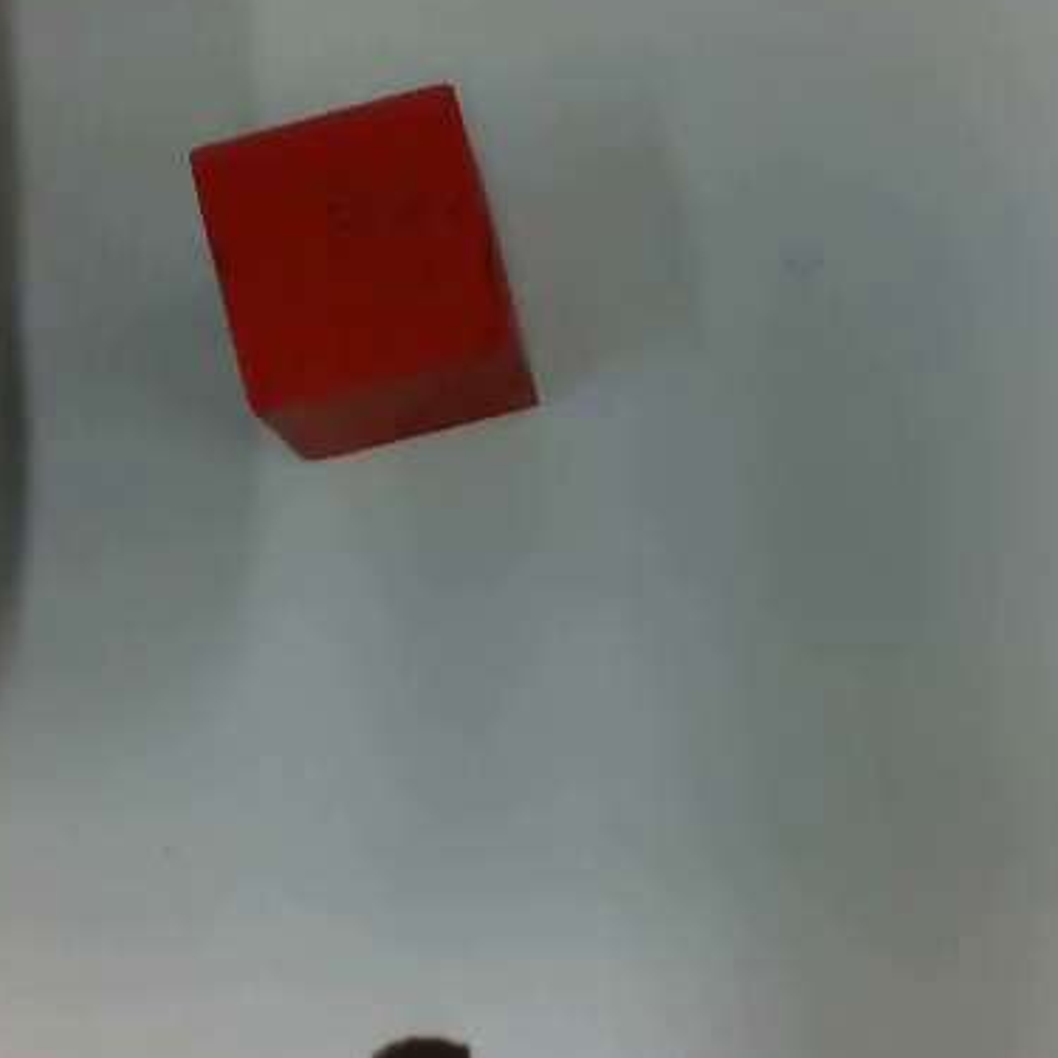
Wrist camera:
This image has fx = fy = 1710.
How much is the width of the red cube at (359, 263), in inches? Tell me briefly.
The width of the red cube at (359, 263) is 1.9 in.
